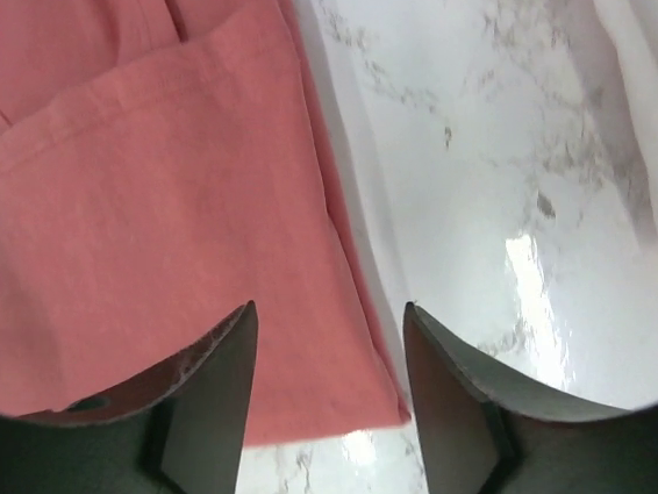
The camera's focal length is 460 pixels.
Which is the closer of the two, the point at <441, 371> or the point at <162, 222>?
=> the point at <441, 371>
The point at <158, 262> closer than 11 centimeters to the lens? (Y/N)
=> N
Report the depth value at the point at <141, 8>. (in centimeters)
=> 23.2 centimeters
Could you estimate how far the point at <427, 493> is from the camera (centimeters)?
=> 24.0 centimeters
